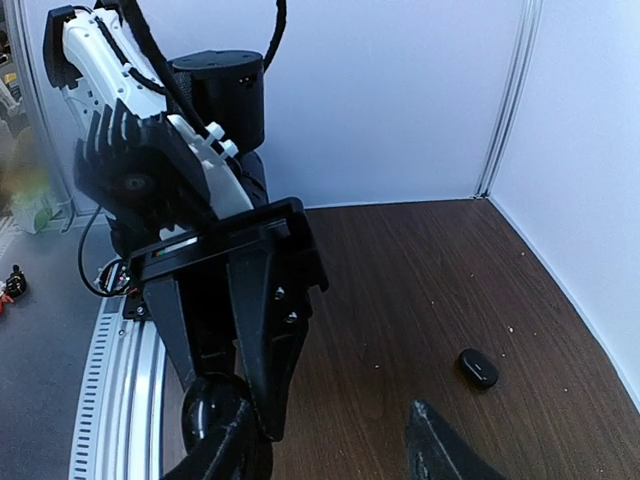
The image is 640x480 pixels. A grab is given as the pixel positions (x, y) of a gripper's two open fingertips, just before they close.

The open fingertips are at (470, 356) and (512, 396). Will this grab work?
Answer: No

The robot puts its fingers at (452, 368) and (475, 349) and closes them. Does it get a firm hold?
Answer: Yes

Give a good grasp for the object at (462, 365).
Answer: [[456, 349], [497, 391]]

